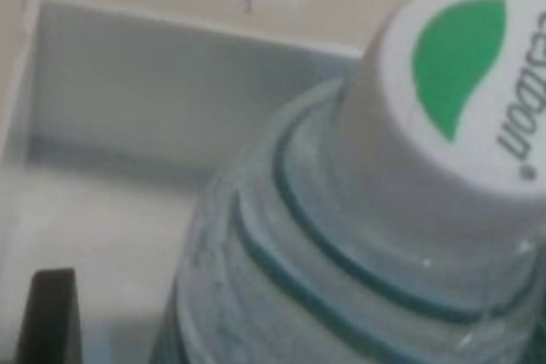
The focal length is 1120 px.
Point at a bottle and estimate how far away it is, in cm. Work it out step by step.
Pixel: (360, 288)
Endpoints: (240, 155), (539, 304)
Apparent span = √((539 − 240)² + (304 − 155)²) = 334 px
Physical span ≈ 4.9 cm
Depth = focal length × physical span ÷ apparent span = 1120 × 4.9 ÷ 334 = 16.4 cm
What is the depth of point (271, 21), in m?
0.371
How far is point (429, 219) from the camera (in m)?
0.138
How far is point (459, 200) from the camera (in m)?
0.133
